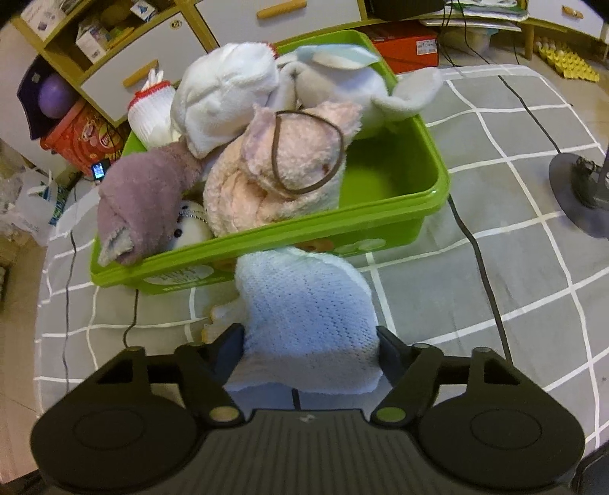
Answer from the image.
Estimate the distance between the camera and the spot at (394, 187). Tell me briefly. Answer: 19.6 centimeters or so.
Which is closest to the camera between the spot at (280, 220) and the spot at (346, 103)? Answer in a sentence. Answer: That would be the spot at (346, 103).
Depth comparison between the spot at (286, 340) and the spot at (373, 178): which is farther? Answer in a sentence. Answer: The spot at (373, 178) is further away.
